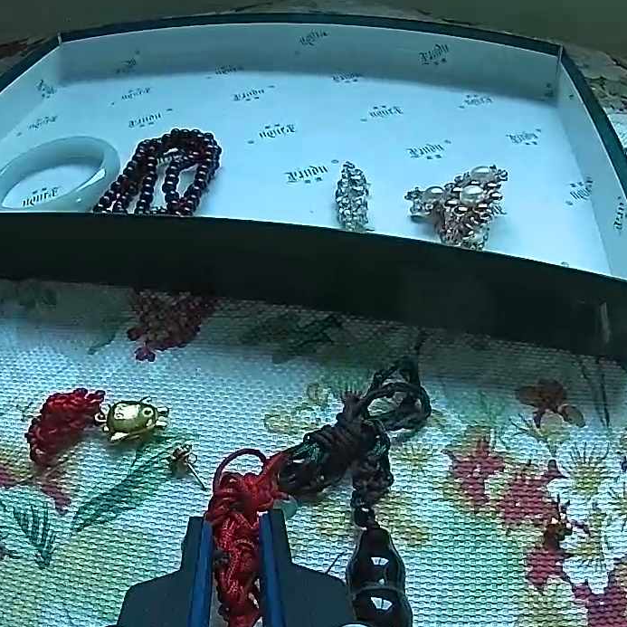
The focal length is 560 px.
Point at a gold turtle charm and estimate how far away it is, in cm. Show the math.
Pixel: (127, 421)
Opposite edges: (98, 425), (167, 414)
Apparent span = sqrt((167 - 98)^2 + (425 - 414)^2) = 70 px
Real span: about 2.1 cm
Distance from the camera = focal length * real span / apparent span = 560 * 2.1 / 70 = 16.8 cm
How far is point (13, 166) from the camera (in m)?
0.25
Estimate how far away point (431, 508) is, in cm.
13.9
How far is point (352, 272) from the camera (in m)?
0.16
